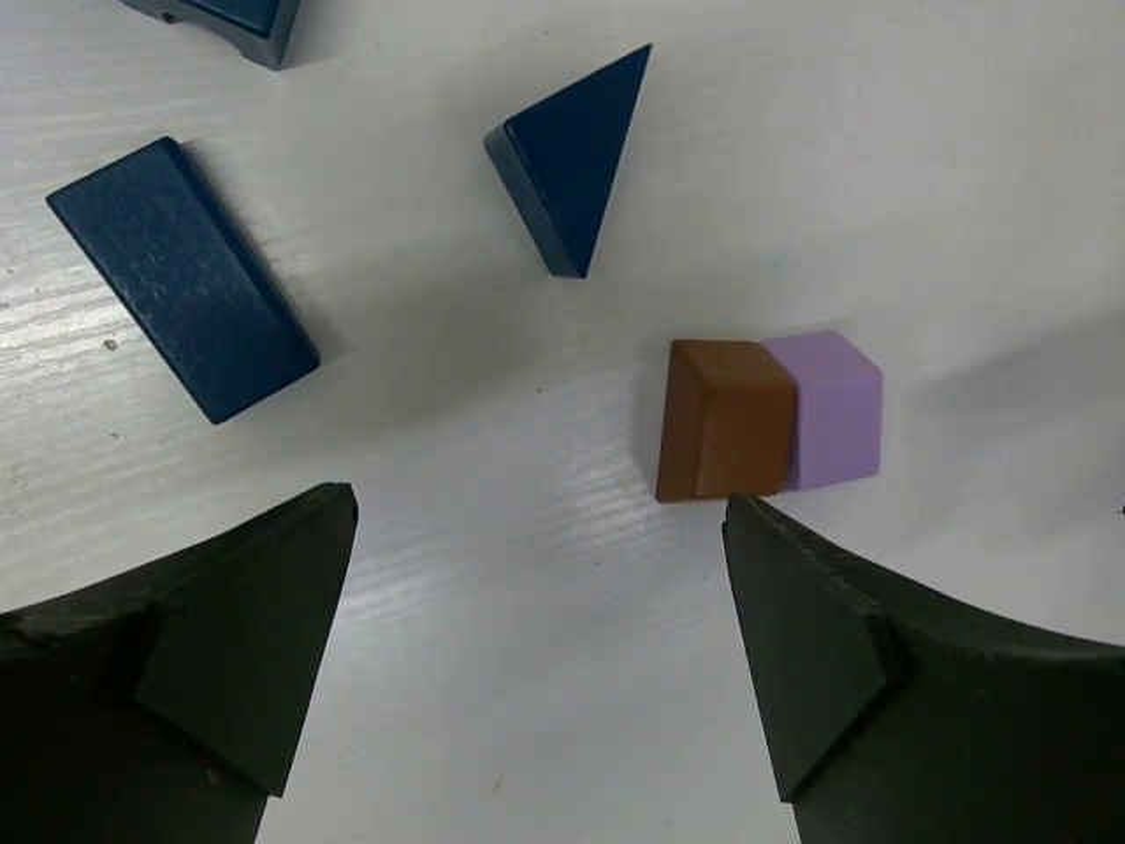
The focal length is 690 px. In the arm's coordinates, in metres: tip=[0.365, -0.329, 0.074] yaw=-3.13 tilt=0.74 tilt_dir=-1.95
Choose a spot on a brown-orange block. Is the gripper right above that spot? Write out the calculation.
Brown-orange block: at (732, 396)
Going straight down, the gripper lands at: (479, 448)
Gap right in the picture ≈ 0.066 m
Gap up in the picture ≈ 0.016 m
Picture right, in the arm's axes = (cos(yaw), sin(yaw)) = (cos(-3.13), sin(-3.13)) = (-1.000, -0.012)
Picture up, in the arm's axes = (-sin(yaw), cos(yaw)) = (0.012, -1.000)
Move = gap right × picture right + gap up × picture up = 0.066 × (-1.000, -0.012) + 0.016 × (0.012, -1.000) = (-0.066, -0.017) m
Target = tip + move = (0.365, -0.329) + (-0.066, -0.017) = (0.299, -0.346) m
Length of the move = √((-0.066)² + (-0.017)²) = 0.068 m
Lined up (within 0.02 m)? 0.068 ≥ 0.02, so no
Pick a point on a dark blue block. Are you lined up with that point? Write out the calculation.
Dark blue block: at (146, 218)
Going straight down, the gripper lands at: (479, 448)
Gap right in the picture ≈ -0.077 m
Gap up in the picture ≈ 0.060 m
Picture right, in the arm's axes = (cos(yaw), sin(yaw)) = (cos(-3.13), sin(-3.13)) = (-1.000, -0.012)
Picture up, in the arm's axes = (-sin(yaw), cos(yaw)) = (0.012, -1.000)
Move = gap right × picture right + gap up × picture up = -0.077 × (-1.000, -0.012) + 0.060 × (0.012, -1.000) = (0.078, -0.059) m
Target = tip + move = (0.365, -0.329) + (0.078, -0.059) = (0.443, -0.388) m
Length of the move = √(0.078² + (-0.059)²) = 0.098 m
Lined up (within 0.02 m)? 0.098 ≥ 0.02, so no
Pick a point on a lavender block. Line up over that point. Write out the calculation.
Lavender block: at (837, 438)
Going straight down, the gripper lands at: (479, 448)
Gap right in the picture ≈ 0.104 m
Gap up in the picture ≈ 0.002 m
Picture right, in the arm's axes = (cos(yaw), sin(yaw)) = (cos(-3.13), sin(-3.13)) = (-1.000, -0.012)
Picture up, in the arm's axes = (-sin(yaw), cos(yaw)) = (0.012, -1.000)
Move = gap right × picture right + gap up × picture up = 0.104 × (-1.000, -0.012) + 0.002 × (0.012, -1.000) = (-0.104, -0.003) m
Target = tip + move = (0.365, -0.329) + (-0.104, -0.003) = (0.261, -0.332) m
Length of the move = √((-0.104)² + (-0.003)²) = 0.104 m
Lined up to begin with (within 0.02 m)? 0.104 ≥ 0.02, so no
